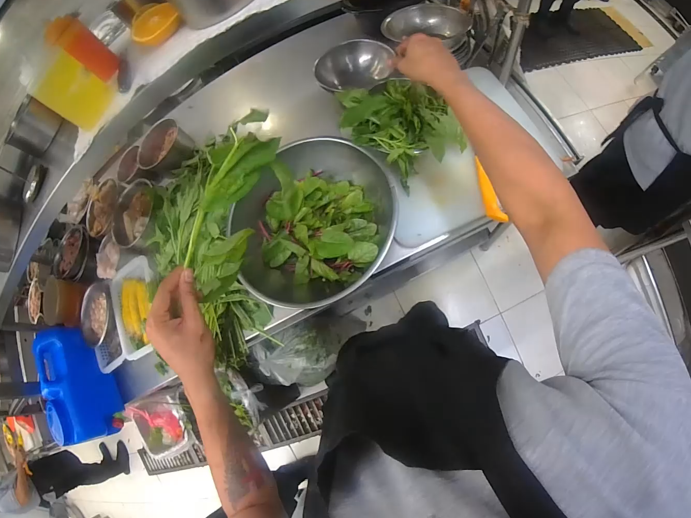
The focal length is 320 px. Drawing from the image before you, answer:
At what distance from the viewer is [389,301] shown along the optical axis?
1452 mm

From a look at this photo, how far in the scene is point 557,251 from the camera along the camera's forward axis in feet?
0.822

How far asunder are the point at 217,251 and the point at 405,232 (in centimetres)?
34.5

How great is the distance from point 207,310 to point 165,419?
2.999ft

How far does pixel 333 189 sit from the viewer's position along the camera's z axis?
2.011 ft

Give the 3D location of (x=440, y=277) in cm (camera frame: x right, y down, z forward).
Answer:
(44.8, 8.6, 145.1)

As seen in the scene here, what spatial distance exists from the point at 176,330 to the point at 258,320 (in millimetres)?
331

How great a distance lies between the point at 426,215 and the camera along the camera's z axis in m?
0.579

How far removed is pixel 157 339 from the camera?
0.301 meters

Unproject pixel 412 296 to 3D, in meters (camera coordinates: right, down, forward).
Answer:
(0.311, 0.177, 1.461)

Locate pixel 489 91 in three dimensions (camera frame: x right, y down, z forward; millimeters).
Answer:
(338, -425, 647)

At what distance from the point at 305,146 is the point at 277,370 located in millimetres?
738

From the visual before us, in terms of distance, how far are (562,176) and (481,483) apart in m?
0.304

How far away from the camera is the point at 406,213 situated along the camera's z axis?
1.953 feet

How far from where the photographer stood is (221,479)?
1.076ft

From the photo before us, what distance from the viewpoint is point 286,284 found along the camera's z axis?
25.69 inches

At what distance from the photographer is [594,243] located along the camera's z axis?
24.6cm
